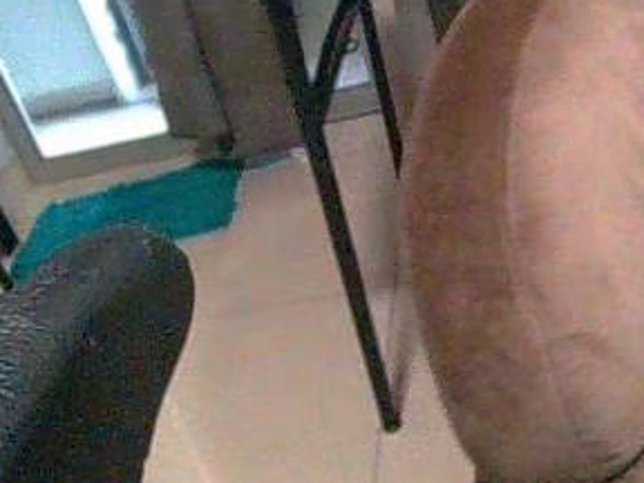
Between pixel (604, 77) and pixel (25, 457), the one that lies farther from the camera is pixel (604, 77).
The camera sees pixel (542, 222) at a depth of 58cm.
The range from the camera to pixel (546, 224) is 58cm.
